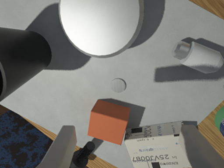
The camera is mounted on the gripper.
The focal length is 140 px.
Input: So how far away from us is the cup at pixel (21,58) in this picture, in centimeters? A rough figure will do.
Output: About 14 cm.
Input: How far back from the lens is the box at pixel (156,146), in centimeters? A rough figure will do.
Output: About 19 cm.
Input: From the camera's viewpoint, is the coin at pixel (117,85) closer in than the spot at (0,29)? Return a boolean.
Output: False
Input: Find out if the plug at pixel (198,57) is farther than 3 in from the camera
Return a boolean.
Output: True
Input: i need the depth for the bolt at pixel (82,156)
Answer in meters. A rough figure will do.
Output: About 0.24 m.
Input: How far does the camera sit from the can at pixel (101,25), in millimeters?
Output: About 139 mm.
